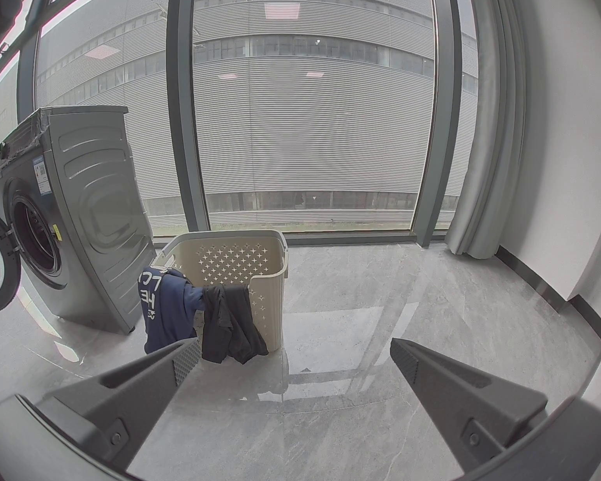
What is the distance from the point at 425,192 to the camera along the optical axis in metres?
1.232

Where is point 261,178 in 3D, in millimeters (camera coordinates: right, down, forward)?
(-231, -371, 1159)

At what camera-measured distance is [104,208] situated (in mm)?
517

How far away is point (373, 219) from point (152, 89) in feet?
5.300

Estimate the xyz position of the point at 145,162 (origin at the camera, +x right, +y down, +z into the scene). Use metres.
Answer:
(-0.946, -0.484, 0.994)

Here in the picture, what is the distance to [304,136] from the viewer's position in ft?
3.502

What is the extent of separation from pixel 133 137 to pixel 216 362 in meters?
1.305

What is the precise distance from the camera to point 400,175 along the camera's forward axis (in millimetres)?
1234

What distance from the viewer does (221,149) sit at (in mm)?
1048

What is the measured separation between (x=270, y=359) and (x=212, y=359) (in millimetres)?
194

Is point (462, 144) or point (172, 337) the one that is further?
point (462, 144)

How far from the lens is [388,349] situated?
651 millimetres

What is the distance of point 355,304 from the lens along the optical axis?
857 millimetres

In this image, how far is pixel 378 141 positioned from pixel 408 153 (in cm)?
22.7

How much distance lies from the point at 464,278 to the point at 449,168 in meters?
0.669

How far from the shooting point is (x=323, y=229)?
54.16 inches

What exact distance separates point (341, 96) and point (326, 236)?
85.1 cm

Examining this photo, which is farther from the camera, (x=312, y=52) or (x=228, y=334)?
(x=312, y=52)

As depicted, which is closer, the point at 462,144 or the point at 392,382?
the point at 392,382

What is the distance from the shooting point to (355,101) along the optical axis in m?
0.988

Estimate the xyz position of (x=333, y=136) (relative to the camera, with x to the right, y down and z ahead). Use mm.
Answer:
(193, -599, 1081)

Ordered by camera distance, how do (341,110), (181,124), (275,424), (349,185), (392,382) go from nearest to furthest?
1. (275,424)
2. (392,382)
3. (181,124)
4. (341,110)
5. (349,185)

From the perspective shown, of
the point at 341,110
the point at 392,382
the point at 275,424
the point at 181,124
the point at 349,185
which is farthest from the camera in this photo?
the point at 349,185
